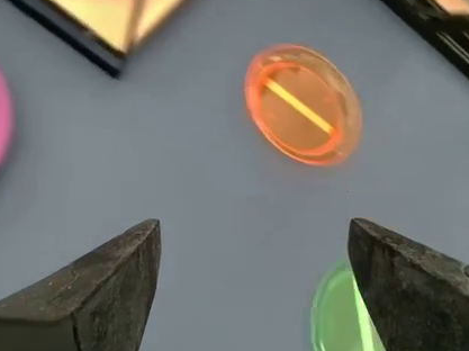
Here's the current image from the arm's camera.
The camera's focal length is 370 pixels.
Query: Please say distance from gripper finger tip until the green plate @ (349,349).
Result: 338 millimetres
